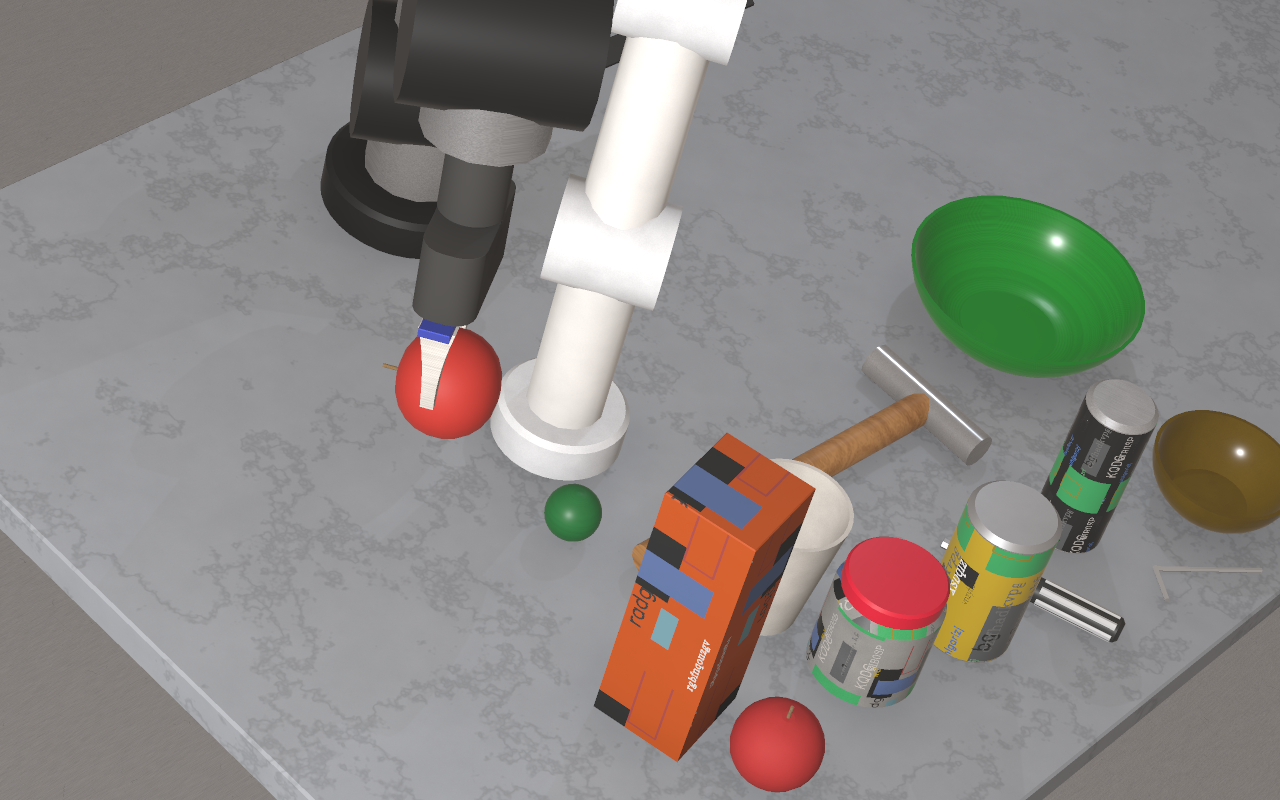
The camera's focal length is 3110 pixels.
<question>Straight-line distance, the ball located at (573,512) to the hex key located at (1197,569)?
A) 89 cm B) 13 cm C) 47 cm D) 25 cm</question>
<answer>C</answer>
<question>Say the depth of the screwdriver located at (1074,608).
A) 104 cm B) 218 cm C) 24 cm D) 50 cm</question>
<answer>B</answer>
<question>The jar located at (878,622) is how far from the camera?
A) 204 cm B) 56 cm C) 107 cm</question>
<answer>A</answer>
<question>Can you tell how far the surface at (818,396) is from the camera?
A) 230 cm B) 799 cm C) 1489 cm D) 429 cm</question>
<answer>A</answer>
<question>Pick the nearer of the surface at (883,663) and the surface at (1018,309).
A) the surface at (883,663) B) the surface at (1018,309)</question>
<answer>A</answer>
<question>Depth reading at the hex key located at (1197,569)?
A) 363 cm B) 141 cm C) 582 cm D) 226 cm</question>
<answer>D</answer>
<question>Order the surface at (467,35) and the surface at (426,148) by distance to the camera: which is closest?
A) the surface at (467,35) B) the surface at (426,148)</question>
<answer>A</answer>
<question>How far into the scene is the ball located at (573,512), counting from the camera?
A) 701 cm B) 315 cm C) 212 cm D) 470 cm</question>
<answer>C</answer>
